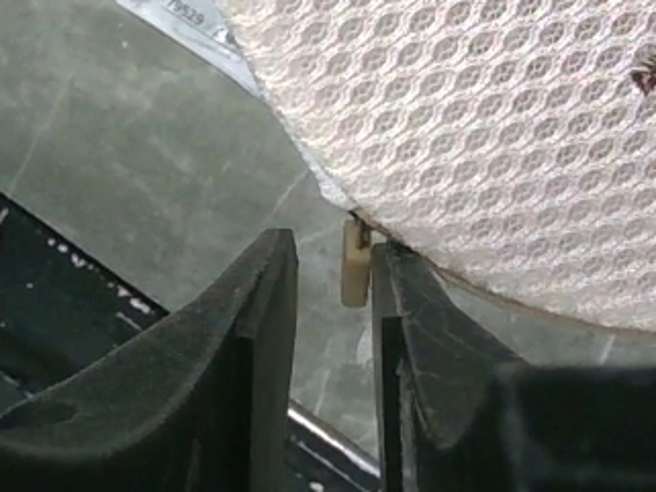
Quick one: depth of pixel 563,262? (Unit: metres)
Approximately 0.135 metres.

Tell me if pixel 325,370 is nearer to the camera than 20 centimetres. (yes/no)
No.

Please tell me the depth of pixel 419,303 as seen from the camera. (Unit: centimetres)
Approximately 10.9 centimetres.

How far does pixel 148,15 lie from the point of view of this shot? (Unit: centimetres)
Approximately 32.6 centimetres.

